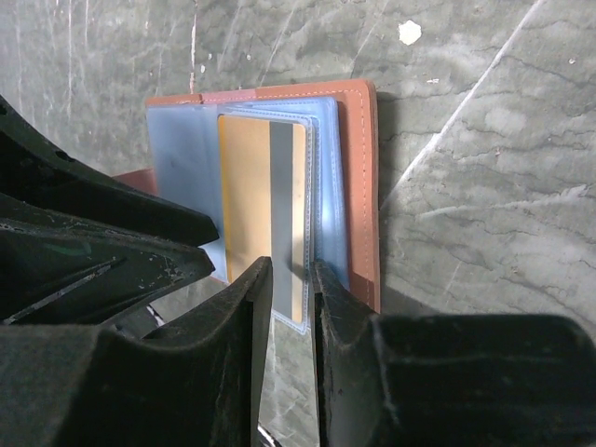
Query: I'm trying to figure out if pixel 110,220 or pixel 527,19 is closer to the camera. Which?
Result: Pixel 527,19.
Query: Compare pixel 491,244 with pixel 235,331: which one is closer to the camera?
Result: Pixel 235,331.
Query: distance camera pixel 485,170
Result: ~10.7 cm.
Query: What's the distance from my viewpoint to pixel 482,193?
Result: ~10.9 cm.
